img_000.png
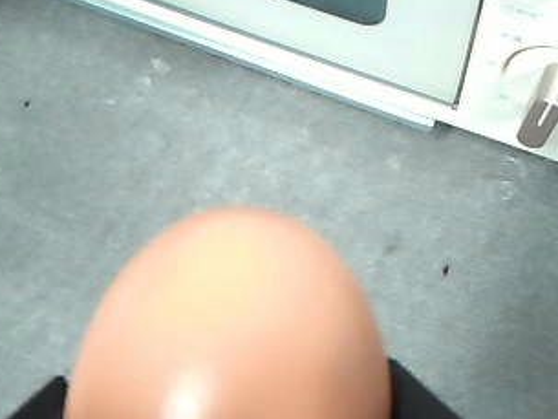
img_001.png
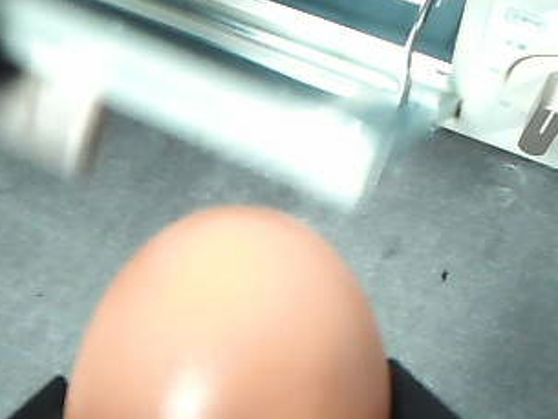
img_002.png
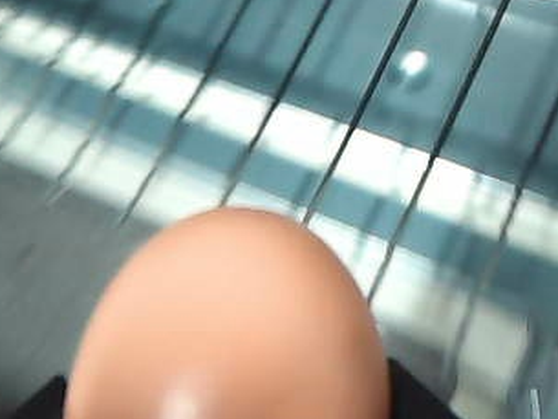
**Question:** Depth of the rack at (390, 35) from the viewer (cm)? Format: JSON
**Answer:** {"answer_cm": 29.2}

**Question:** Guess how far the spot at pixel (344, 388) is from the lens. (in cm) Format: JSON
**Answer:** {"answer_cm": 9.3}

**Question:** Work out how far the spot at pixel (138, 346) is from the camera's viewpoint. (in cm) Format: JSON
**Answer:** {"answer_cm": 9.3}

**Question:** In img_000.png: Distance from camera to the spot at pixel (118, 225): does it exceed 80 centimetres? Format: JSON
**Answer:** {"answer": false}

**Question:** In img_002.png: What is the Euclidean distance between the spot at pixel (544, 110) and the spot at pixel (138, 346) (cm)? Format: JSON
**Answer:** {"answer_cm": 21.4}

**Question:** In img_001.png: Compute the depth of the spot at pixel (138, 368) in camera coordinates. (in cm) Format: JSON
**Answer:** {"answer_cm": 9.1}

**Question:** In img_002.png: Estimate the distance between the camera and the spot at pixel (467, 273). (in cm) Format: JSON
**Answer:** {"answer_cm": 27.3}

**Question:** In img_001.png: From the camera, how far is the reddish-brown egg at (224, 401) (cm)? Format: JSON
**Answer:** {"answer_cm": 8.7}

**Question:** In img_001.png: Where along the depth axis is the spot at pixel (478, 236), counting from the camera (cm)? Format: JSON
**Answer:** {"answer_cm": 36.5}

